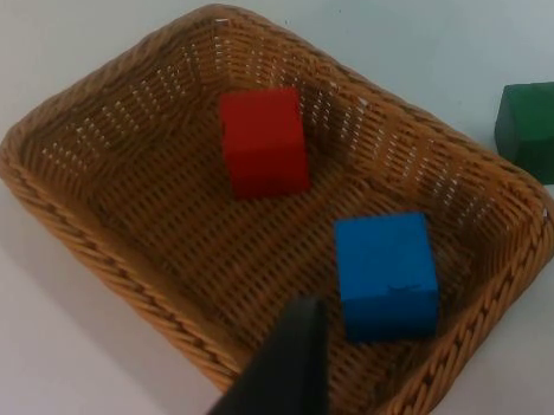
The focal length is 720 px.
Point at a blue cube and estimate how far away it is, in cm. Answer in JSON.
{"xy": [386, 273], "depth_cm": 37.6}
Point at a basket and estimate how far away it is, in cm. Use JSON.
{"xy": [104, 202], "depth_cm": 46.9}
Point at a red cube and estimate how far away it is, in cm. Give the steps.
Position in the image: (264, 141)
Endpoints: (257, 90), (270, 197)
Span in pixels = √((270 - 257)² + (197 - 90)²) = 108 px
Real span ≈ 6.9 cm
Distance from the camera = focal length × real span / span in pixels = 720 × 6.9 / 108 = 46.0 cm
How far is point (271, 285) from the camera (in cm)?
43.1
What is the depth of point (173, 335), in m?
0.355
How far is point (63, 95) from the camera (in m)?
0.458
